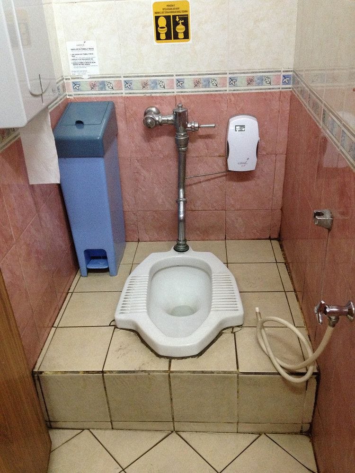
> Estimate the real-world distance between the blue plastic trash bin at pixel (92,182) and the bidet spray hose at pixel (303,341). Give it in centimeters.
Approx. 86 centimeters
> Find the depth of the trash bin lid. Give it in centimeters.
Approx. 213 centimeters
> Range to the blue plastic trash bin in centimeters?
Approx. 218 centimeters
> What's the 3D distance the metal flush pipe at pixel (182,149) to the hanging paper towel at pixel (40,150) in centimeters?
Approx. 54 centimeters
> does the camera sit more than 80 centimeters from the hanging paper towel
Reply YES or NO.
YES
> Tell me if the metal flush pipe is farther away than the bidet spray hose. Reply YES or NO.
YES
> How far does the camera sit from point (246,245) in centimeters?
Approx. 251 centimeters
